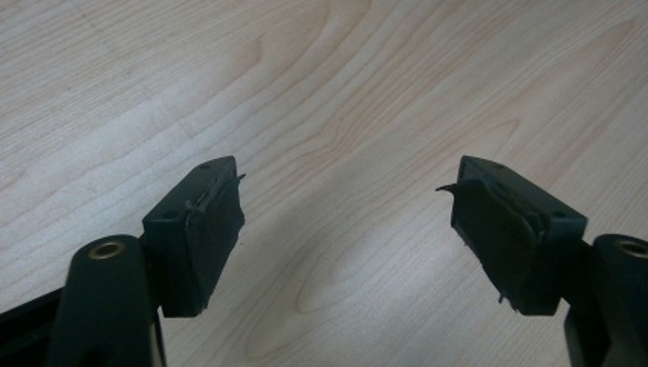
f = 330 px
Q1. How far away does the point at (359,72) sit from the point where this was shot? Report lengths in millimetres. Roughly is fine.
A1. The camera is 193 millimeters from the point at (359,72).

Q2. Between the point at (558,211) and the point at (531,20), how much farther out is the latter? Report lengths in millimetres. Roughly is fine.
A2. Approximately 157 millimeters.

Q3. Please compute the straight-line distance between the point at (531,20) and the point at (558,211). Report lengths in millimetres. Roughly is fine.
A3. It comes to 218 millimeters.

